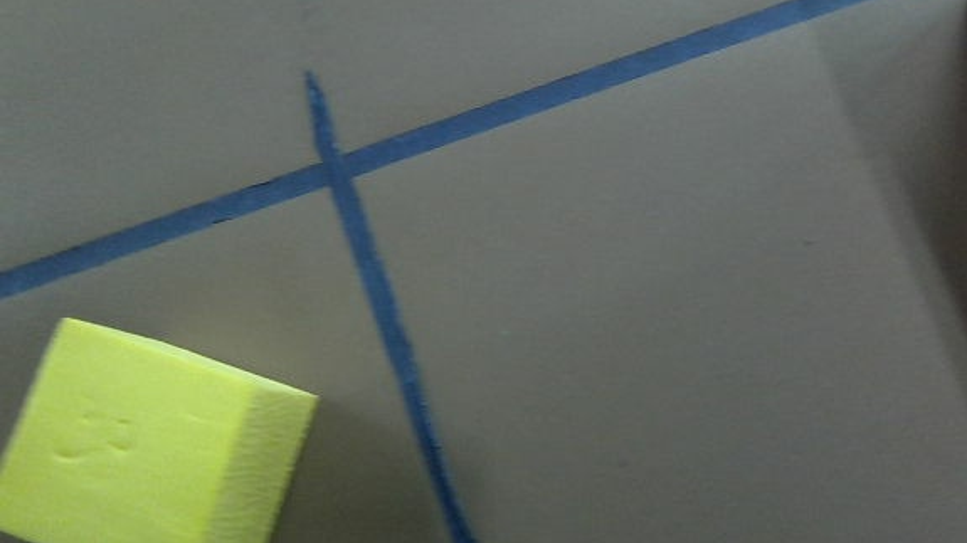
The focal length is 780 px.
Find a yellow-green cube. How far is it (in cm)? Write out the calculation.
Location: (152, 454)
Edge pixels: (18, 415), (280, 507)
Size in pixels = √((280 − 18)² + (507 − 415)²) = 278 px
Physical size ≈ 8.3 cm
Depth = focal length × physical size / size in pixels = 780 × 8.3 / 278 = 23.3 cm
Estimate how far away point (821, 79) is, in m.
0.297
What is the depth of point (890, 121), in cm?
29.4
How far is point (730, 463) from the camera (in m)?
0.272
